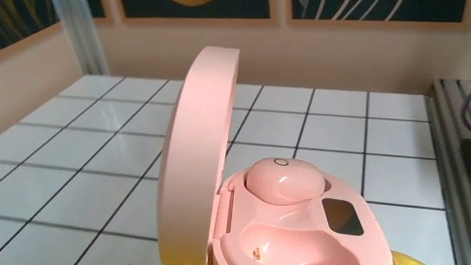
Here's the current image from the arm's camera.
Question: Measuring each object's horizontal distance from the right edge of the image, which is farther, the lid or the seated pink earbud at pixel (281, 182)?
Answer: the lid

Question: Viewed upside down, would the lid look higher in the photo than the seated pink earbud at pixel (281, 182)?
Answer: no

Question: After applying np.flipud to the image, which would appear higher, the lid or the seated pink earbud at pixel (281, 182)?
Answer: the seated pink earbud

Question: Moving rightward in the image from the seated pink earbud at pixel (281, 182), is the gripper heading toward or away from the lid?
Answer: away from

